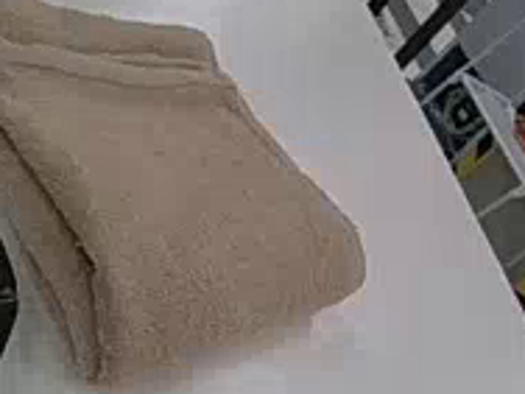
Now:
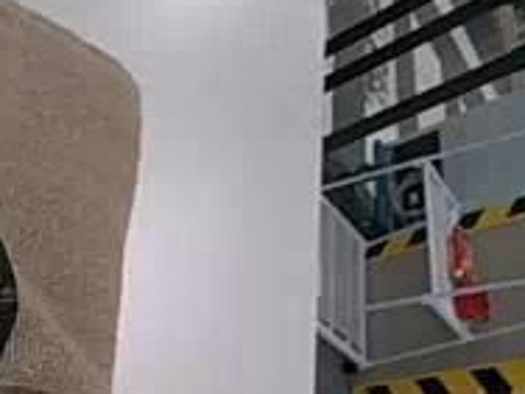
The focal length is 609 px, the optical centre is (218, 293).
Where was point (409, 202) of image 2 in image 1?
[460, 120]
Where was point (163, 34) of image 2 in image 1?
[267, 24]
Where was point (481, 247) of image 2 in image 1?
out of view
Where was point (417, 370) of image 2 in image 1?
out of view
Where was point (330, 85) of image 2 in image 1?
hidden
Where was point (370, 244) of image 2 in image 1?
hidden
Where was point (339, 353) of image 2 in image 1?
hidden
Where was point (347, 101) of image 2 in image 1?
hidden
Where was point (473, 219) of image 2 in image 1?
out of view
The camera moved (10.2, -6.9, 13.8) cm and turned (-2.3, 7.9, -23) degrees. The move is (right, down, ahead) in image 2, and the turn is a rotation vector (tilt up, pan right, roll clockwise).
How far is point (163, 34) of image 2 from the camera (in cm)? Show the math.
Match in image 1: (267, 24)
Lens distortion: small
Corrected for the turn = (267, 24) rotated by (2.3, -7.9, 23) degrees = (292, 23)
Shift in x = 292 - 163 = 129 px
Pixels from centre = 292 - 218 = 74 px
Depth = (focal length · move right - pixels from centre · move ahead) / shift = (609 · 10.2 - 74 · 13.8) / 129 = (6211.8 - 1021.2) / 129 = 5190.6 / 129 = 40.2 cm
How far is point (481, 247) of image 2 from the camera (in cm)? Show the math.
Match in image 1: out of view, so can't triangulate
Estimated depth ≈ 215.7 cm
